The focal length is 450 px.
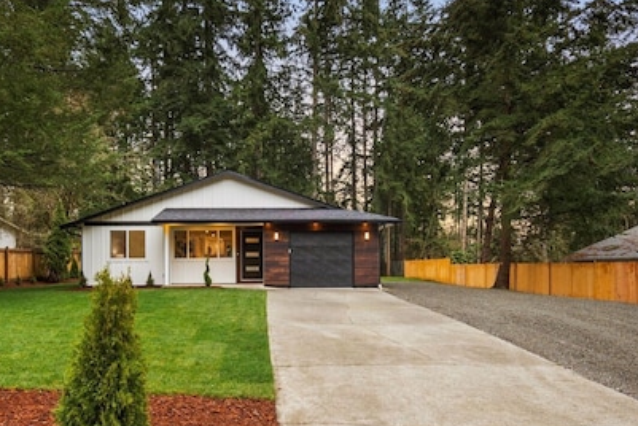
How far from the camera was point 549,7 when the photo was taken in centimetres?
1664

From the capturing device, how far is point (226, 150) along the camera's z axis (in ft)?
79.3

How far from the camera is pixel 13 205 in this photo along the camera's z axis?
64.6 feet

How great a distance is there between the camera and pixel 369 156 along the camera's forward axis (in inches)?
1111

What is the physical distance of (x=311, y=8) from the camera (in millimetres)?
25936

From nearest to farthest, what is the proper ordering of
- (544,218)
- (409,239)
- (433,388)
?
(433,388) → (544,218) → (409,239)

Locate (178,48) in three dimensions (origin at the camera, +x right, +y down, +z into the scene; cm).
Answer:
(-757, -885, 2352)

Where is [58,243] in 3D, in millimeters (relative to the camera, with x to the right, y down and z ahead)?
(-10069, 1192, 16720)

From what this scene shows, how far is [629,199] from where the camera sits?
1649 cm

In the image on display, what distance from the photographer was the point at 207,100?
24.5m

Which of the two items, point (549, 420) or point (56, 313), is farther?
point (56, 313)

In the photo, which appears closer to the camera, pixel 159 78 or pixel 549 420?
pixel 549 420

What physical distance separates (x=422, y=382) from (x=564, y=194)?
13.9 metres

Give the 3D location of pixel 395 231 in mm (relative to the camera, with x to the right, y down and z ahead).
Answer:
(4821, 1155, 29541)

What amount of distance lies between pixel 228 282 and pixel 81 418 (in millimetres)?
13042

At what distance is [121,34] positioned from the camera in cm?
1181

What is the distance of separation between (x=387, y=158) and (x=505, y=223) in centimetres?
962

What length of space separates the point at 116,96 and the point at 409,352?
30.6ft

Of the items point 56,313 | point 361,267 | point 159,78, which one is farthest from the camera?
point 159,78

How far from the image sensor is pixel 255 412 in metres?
3.83

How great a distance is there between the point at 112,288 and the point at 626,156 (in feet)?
52.1

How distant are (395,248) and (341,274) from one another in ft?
51.1

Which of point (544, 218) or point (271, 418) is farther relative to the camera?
point (544, 218)
